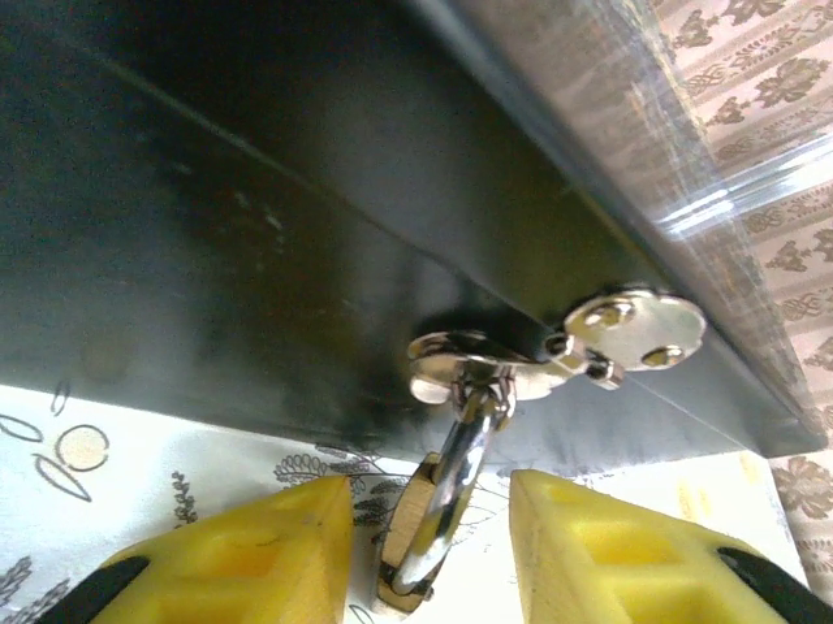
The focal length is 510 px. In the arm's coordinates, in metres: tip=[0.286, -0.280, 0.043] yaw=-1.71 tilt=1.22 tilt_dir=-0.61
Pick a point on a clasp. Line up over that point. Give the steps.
Clasp: at (521, 367)
Going straight down, the gripper lands at: (430, 498)
Offset right in the image ≈ -0.011 m, after correcting for the viewing angle (in raw pixels, the point is right of the landing spot)
Offset up in the image ≈ 0.015 m
Image right, in the arm's axes = (cos(yaw), sin(yaw)) = (cos(-1.71), sin(-1.71)) = (-0.139, -0.990)
Image up, in the arm's axes = (-sin(yaw), cos(yaw)) = (0.990, -0.139)
Move = offset right × image right + offset up × image up = -0.011 × (-0.139, -0.990) + 0.015 × (0.990, -0.139) = (0.016, 0.009) m
Goal = tip + move = (0.286, -0.280) + (0.016, 0.009) = (0.302, -0.271) m
Distance to move = √(0.016² + 0.009²) = 0.018 m
Lined up to begin with (within 0.02 m)? 0.018 < 0.02, so yes
